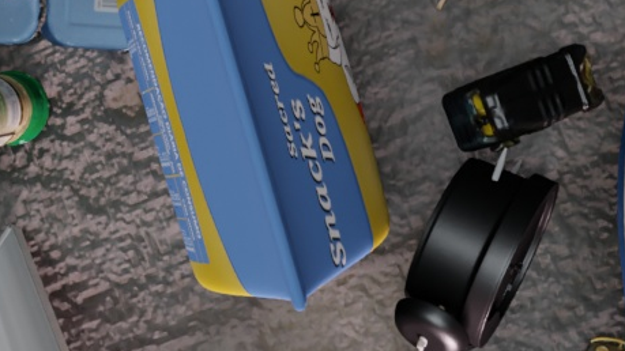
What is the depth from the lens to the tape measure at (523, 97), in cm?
61.4
